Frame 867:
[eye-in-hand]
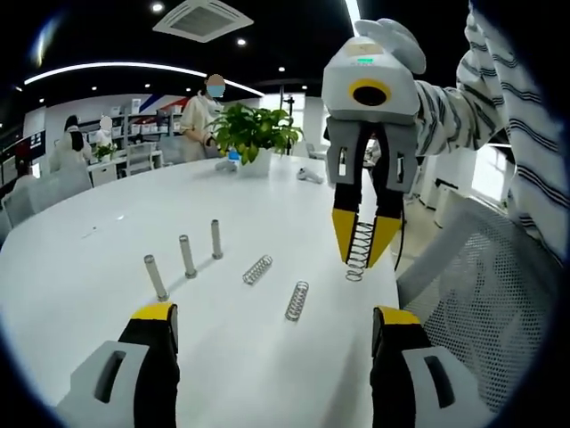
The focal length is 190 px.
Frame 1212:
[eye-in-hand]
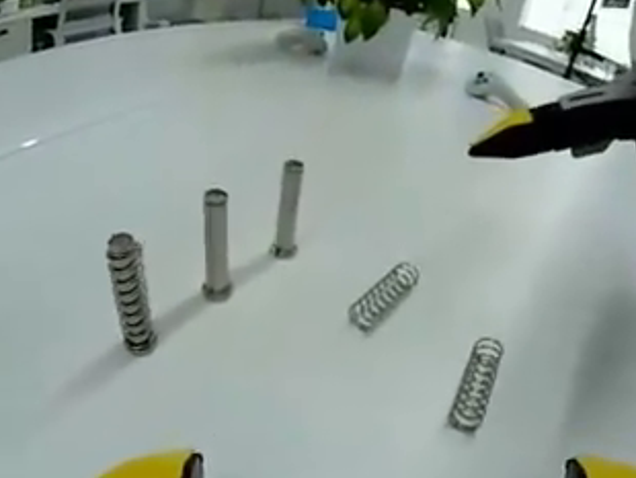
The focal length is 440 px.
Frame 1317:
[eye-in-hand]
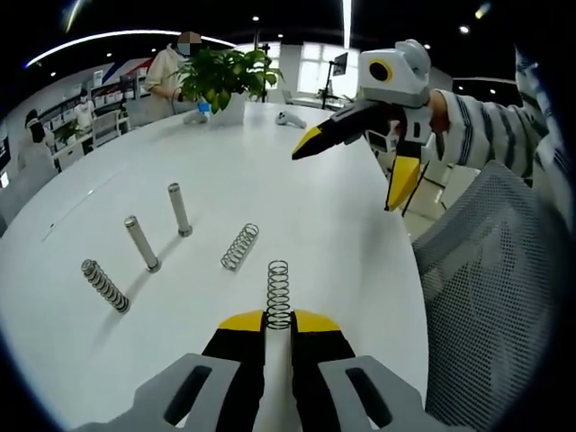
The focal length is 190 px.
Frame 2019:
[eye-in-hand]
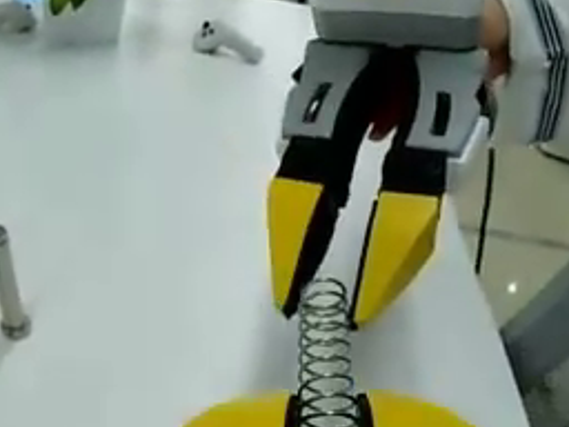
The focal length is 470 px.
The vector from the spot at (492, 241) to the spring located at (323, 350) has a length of 214.4 centimeters.
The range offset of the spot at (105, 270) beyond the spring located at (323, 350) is 12.1 centimeters.
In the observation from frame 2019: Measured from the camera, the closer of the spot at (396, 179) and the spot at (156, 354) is the spot at (396, 179).
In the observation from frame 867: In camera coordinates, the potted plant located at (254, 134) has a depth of 68.3 centimeters.
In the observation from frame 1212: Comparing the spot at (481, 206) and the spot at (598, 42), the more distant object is the spot at (598, 42).
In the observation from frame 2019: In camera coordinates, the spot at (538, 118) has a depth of 25.2 centimeters.
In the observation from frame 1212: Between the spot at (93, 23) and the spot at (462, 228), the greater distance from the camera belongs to the spot at (93, 23).
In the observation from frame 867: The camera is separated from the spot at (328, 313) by 18.9 centimeters.
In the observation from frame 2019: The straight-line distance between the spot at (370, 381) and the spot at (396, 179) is 11.5 centimeters.
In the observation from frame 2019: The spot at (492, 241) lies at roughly 205.4 centimeters from the camera.
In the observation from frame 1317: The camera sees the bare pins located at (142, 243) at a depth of 12.8 centimeters.
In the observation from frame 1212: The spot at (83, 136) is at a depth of 39.4 centimeters.
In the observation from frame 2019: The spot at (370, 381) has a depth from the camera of 22.4 centimeters.
